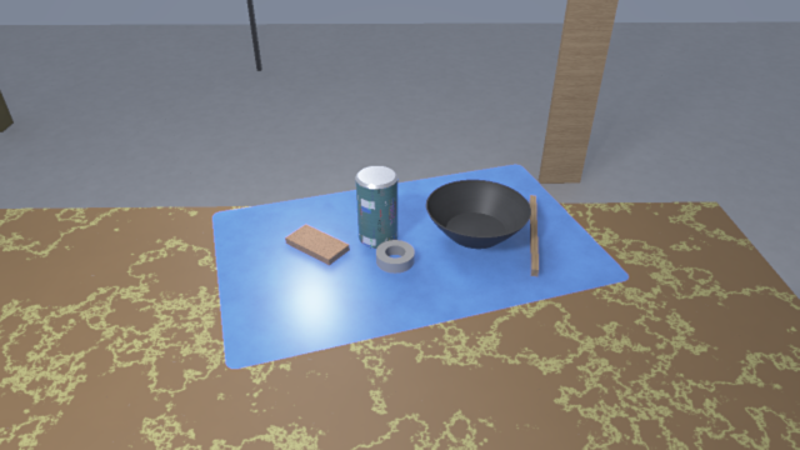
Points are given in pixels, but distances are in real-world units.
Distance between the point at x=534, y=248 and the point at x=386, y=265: 239 mm
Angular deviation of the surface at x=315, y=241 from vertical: 90°
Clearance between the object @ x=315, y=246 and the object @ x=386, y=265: 48 mm
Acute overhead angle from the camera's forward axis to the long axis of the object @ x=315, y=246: 54°
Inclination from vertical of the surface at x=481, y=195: 37°
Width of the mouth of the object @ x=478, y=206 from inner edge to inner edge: 168 mm
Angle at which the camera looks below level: 35°
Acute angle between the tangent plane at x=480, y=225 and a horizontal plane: 0°
